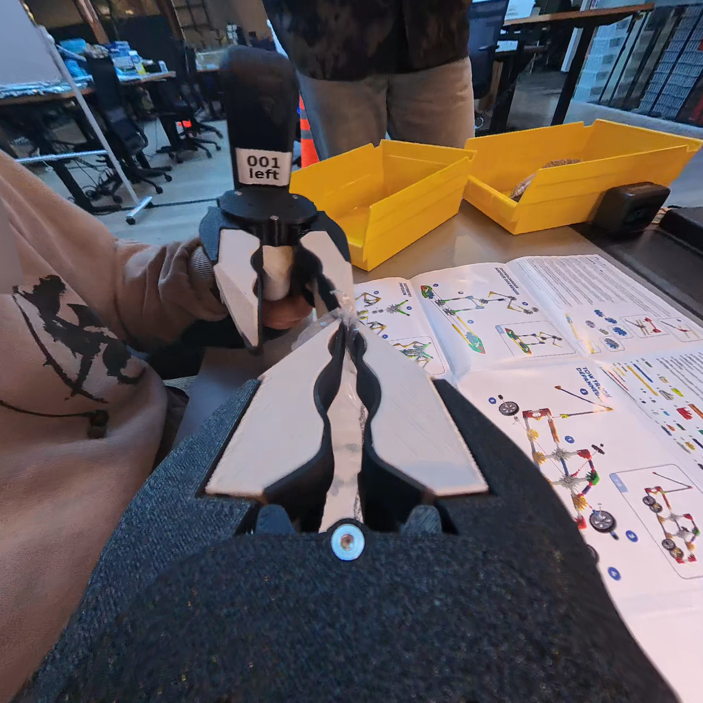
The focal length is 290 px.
From the camera's viewpoint, the farther of the surface at (374, 268) and the surface at (85, 71) is the surface at (85, 71).
From the viewpoint of this photo, the surface at (39, 58) is 6 ft away.
The direct distance between the surface at (240, 85) and the surface at (157, 228) works out to 9 ft.
From the surface at (85, 71) to the surface at (640, 616) it is 14 ft.
